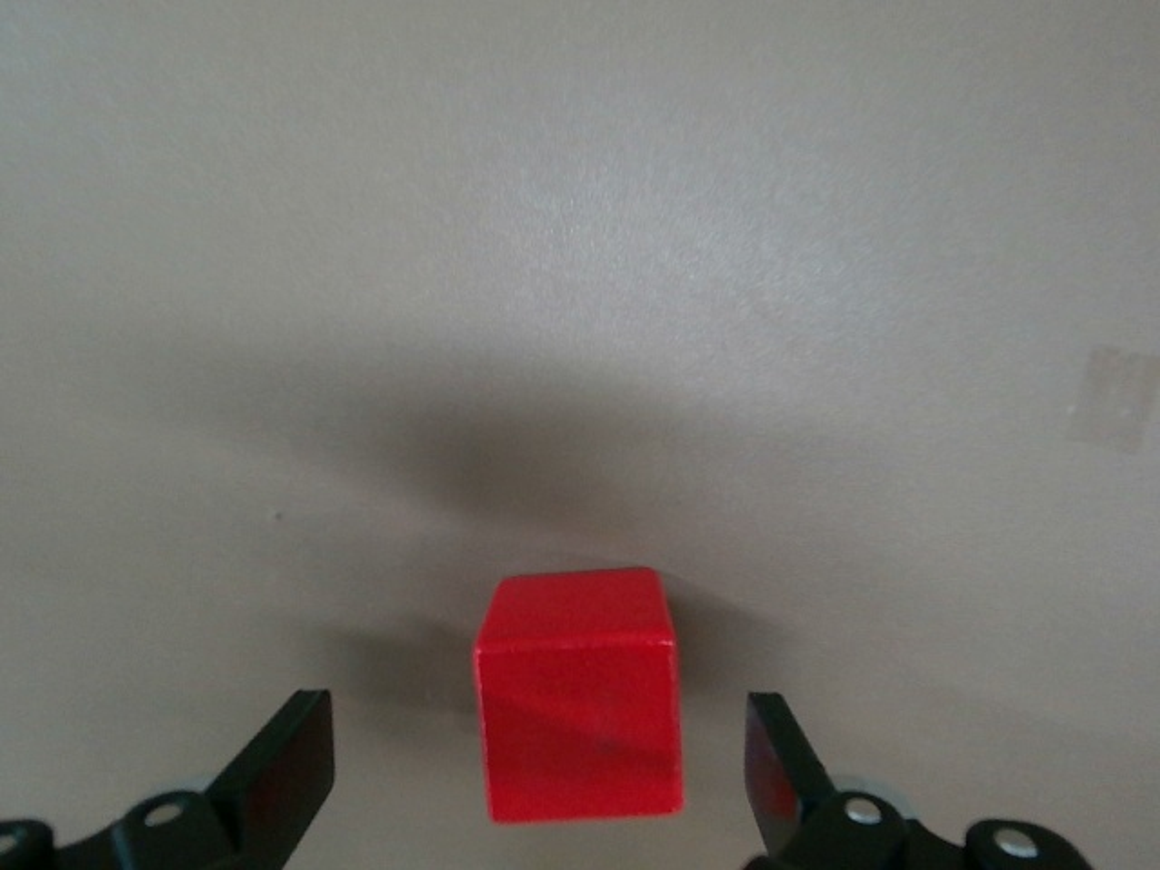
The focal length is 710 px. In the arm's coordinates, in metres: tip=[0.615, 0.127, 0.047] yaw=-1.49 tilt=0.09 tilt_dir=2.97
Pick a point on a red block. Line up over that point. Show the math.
Red block: at (577, 693)
Going straight down, the gripper lands at: (544, 692)
Gap right in the picture ≈ 0.008 m
Gap up in the picture ≈ -0.001 m
Picture right, in the arm's axes = (cos(yaw), sin(yaw)) = (cos(-1.49), sin(-1.49)) = (0.081, -0.997)
Picture up, in the arm's axes = (-sin(yaw), cos(yaw)) = (0.997, 0.081)
Move = gap right * picture right + gap up * picture up = 0.008 * (0.081, -0.997) + (-0.001) * (0.997, 0.081) = (0.000, -0.008) m
Goal = tip + move = (0.615, 0.127) + (0.000, -0.008) = (0.615, 0.119) m
Length of the move = sqrt(0.000^2 + (-0.008)^2) = 0.008 m
Already lined up (within 0.02 m)? 0.008 < 0.02, so yes
